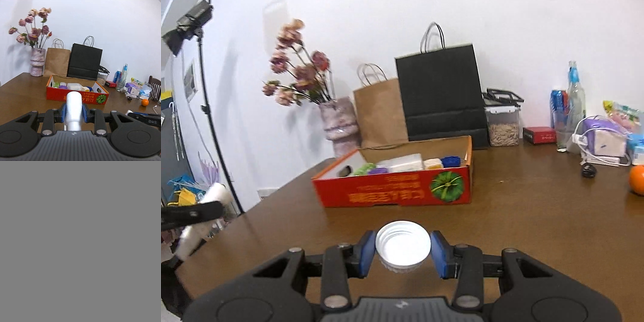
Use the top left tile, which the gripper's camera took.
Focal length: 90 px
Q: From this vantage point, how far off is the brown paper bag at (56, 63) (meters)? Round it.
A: approx. 0.76 m
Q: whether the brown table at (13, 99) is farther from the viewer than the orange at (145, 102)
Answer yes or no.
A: no
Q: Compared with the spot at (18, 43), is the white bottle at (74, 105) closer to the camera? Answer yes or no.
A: yes
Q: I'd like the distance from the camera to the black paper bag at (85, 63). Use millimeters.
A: approx. 754 mm
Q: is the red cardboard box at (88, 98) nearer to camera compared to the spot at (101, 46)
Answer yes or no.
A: yes
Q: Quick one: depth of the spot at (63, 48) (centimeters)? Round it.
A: approx. 79 cm
